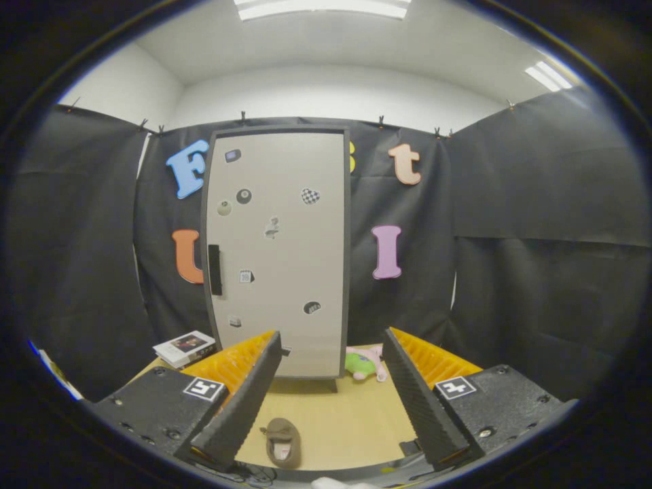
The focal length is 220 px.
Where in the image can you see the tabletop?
[341, 421]

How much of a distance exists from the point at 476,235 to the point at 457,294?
0.430 meters

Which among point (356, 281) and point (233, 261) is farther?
point (356, 281)

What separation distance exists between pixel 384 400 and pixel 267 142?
95.4cm

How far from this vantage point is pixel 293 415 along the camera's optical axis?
1.513ft

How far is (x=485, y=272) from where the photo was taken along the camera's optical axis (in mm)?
976

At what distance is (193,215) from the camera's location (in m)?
1.054

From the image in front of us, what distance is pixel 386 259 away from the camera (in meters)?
1.115

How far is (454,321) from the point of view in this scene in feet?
3.788

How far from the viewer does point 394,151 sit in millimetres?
1118

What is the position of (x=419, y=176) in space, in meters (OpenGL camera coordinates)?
(0.529, 0.451, -1.137)

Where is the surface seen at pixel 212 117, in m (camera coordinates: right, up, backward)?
(-0.726, 0.943, -1.065)

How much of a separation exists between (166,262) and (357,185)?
3.766 feet

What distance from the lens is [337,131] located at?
55.3 centimetres

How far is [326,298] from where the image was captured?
56.7 cm

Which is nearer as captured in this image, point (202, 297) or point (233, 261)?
point (233, 261)

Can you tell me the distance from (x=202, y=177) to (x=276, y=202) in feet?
2.767
